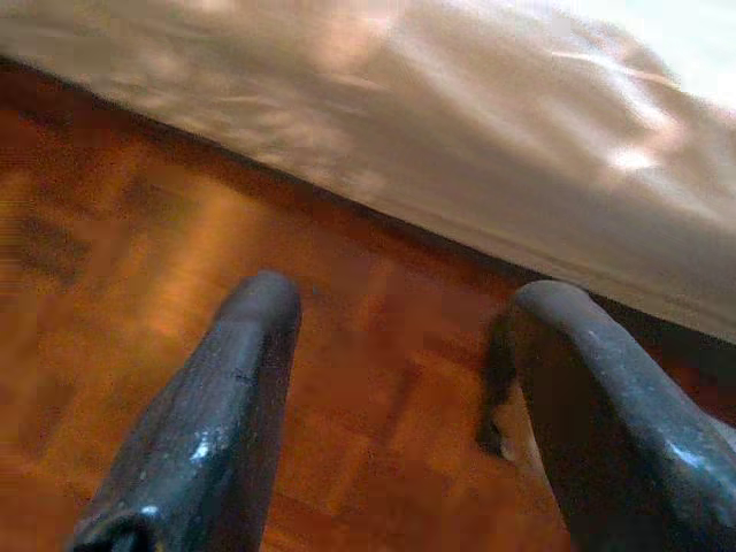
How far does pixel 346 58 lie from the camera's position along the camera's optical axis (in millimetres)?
303

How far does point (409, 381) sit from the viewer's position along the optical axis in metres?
0.677

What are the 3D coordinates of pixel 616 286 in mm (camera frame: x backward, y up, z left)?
(-450, -11, -242)

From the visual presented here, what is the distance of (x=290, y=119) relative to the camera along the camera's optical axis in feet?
1.303

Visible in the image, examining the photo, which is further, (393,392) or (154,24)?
(393,392)

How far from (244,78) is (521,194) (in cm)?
23.8

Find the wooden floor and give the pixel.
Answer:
(173, 288)

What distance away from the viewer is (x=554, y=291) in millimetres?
91

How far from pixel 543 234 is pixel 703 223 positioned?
124mm

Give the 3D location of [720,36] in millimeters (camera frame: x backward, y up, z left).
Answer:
(-257, 136, -197)

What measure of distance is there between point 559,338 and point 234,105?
1.311 ft

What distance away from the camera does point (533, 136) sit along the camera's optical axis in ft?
0.980

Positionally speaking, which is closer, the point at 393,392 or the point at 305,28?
the point at 305,28

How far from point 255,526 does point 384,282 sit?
0.609 m

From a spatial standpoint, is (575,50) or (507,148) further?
(507,148)

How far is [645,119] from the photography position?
27.2 centimetres

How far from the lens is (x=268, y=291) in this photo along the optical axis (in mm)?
88

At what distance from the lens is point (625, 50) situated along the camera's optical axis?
26.1cm
